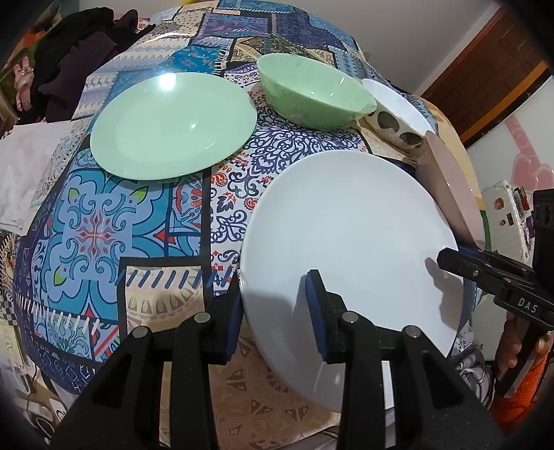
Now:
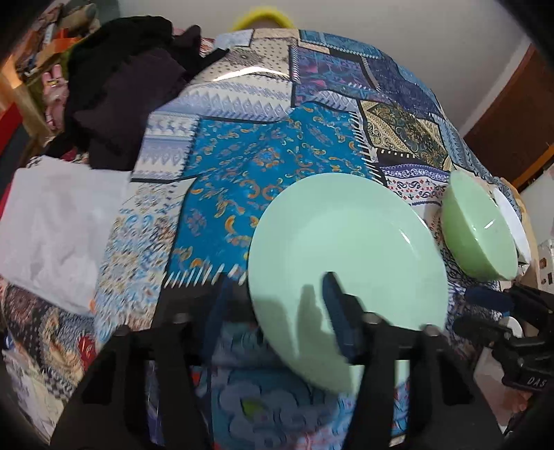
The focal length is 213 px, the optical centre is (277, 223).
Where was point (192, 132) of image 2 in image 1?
[112, 83]
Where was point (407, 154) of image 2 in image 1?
hidden
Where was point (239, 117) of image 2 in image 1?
[144, 68]
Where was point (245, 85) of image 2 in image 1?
[153, 46]
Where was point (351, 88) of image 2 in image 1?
[234, 32]
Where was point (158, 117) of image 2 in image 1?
[92, 77]
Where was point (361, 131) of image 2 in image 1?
[225, 55]
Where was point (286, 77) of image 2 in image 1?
[190, 36]
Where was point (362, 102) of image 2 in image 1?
[238, 39]
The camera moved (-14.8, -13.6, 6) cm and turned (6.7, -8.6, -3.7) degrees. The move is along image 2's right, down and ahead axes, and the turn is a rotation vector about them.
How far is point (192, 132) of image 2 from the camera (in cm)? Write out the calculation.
Same point in image 1: (112, 83)
Lens distortion: too large to triangulate
Depth ≈ 28.2 cm
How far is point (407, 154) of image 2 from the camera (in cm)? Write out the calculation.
Same point in image 1: hidden, so can't triangulate
Depth ≈ 24.0 cm
